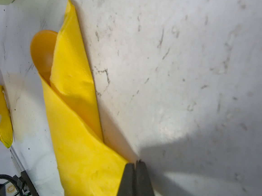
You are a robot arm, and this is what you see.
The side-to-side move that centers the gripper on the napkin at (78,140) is 4.1 centimetres to the left.
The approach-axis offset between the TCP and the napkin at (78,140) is 2.5 centimetres.
